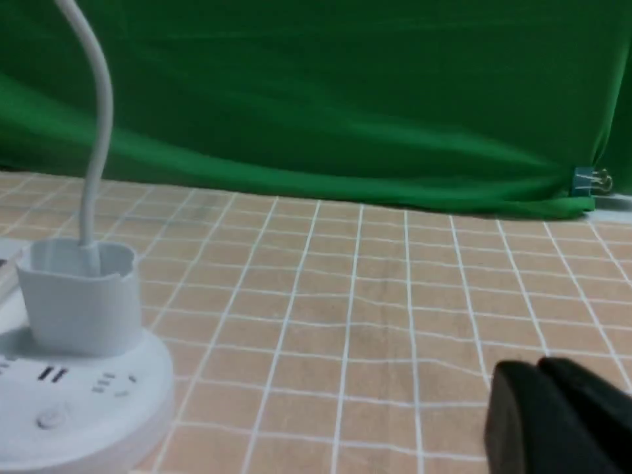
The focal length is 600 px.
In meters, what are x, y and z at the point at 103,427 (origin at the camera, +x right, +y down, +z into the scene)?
(-0.112, 0.101, 0.314)

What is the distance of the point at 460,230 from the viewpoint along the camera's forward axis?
62.1 cm

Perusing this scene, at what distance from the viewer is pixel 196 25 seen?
0.609 m

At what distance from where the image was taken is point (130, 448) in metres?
0.320

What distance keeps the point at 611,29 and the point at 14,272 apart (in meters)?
0.561

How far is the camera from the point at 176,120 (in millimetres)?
660

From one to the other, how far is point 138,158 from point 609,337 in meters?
0.506

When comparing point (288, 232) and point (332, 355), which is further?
point (288, 232)

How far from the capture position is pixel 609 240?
2.004ft

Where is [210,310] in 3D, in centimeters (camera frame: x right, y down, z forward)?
(-8.3, 5.8, 47.1)

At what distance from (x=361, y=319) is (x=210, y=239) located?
189 millimetres

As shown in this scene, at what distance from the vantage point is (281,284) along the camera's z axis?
1.676 feet

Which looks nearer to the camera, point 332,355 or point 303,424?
point 303,424

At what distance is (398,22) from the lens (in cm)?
58.3

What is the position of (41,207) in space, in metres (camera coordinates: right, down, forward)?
(-0.280, -0.030, 0.611)

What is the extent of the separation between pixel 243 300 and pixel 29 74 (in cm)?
38.2

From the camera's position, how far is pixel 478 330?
18.11 inches

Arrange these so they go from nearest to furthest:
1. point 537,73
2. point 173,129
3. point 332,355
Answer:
point 332,355 → point 537,73 → point 173,129

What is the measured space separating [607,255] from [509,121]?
6.46 inches

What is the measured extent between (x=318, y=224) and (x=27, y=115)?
0.346m

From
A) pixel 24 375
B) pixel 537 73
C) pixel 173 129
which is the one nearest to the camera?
pixel 24 375

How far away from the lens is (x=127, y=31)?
62.0 centimetres

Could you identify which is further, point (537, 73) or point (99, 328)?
point (537, 73)
